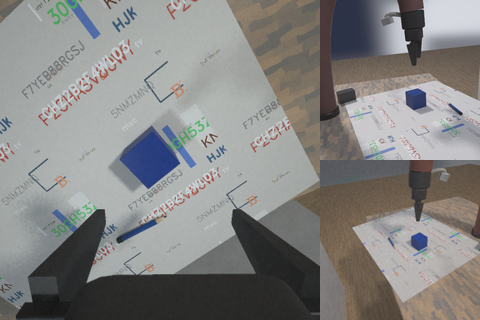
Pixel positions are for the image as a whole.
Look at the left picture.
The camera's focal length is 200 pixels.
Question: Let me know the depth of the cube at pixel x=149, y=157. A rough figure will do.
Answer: I'd say 9 inches.

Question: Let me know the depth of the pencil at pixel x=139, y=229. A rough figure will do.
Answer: I'd say 13 inches.

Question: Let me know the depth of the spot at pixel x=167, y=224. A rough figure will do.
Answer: I'd say 13 inches.

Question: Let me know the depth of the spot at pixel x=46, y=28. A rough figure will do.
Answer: I'd say 9 inches.

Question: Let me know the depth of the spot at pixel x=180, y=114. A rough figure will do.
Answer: I'd say 11 inches.

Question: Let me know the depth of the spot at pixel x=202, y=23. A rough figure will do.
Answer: I'd say 10 inches.

